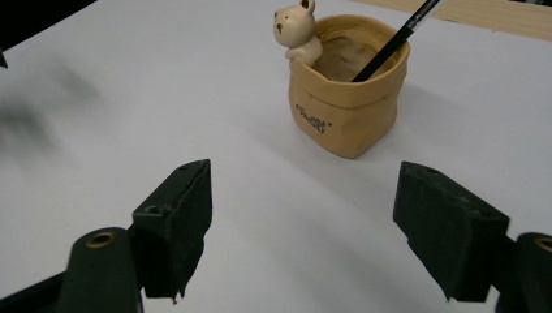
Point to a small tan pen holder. (348, 91)
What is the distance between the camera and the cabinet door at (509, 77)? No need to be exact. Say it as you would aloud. no cabinet door visible
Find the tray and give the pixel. not found
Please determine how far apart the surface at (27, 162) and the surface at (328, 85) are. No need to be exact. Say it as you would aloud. three hundred thirty millimetres
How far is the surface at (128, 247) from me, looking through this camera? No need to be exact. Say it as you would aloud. sixty-two millimetres
